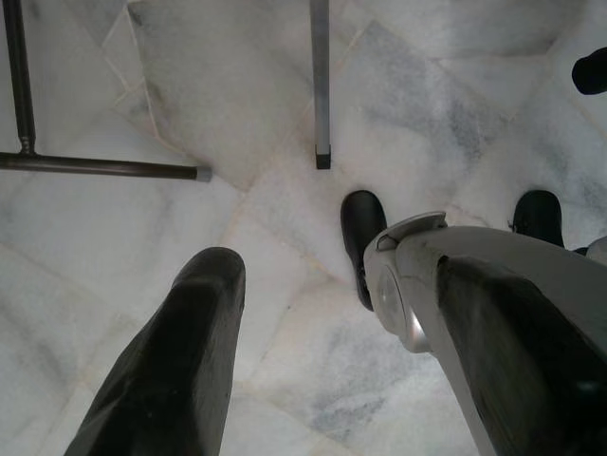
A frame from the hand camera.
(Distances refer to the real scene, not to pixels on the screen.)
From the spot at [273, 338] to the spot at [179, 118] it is 39.5 centimeters.
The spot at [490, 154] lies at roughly 61.6 centimeters from the camera.
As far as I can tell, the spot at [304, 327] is 65.2 centimeters from the camera.
